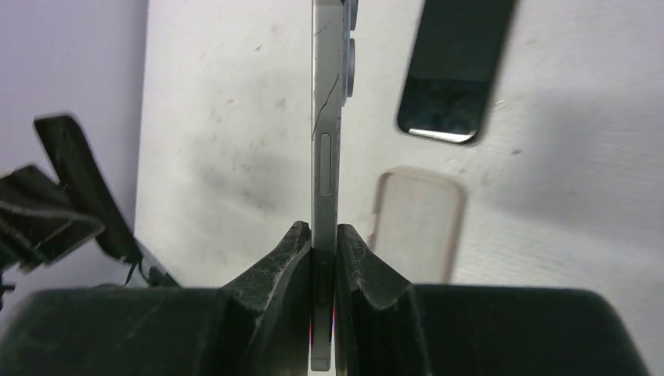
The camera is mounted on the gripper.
(1) Find which of the spot at 261,121 and the spot at 634,31 lies farther from the camera. Tell me briefly.
Solution: The spot at 261,121, I'd say.
(2) Find which of the spot at 510,162 and the spot at 50,229 lies farther from the camera. Tell me briefly.
Solution: The spot at 50,229, I'd say.
(3) Find which of the spot at 535,245 and the spot at 406,225 lies farther from the camera. Tell me briefly.
Solution: The spot at 406,225, I'd say.
(4) Estimate the camera's range to the spot at 319,128. No need to be exact. Tell me briefly.
Solution: 10 centimetres, roughly.
(5) Distance, the spot at 510,162 to the spot at 261,121? No need to be exact. Answer in a sentence.
Solution: It's about 30 centimetres.
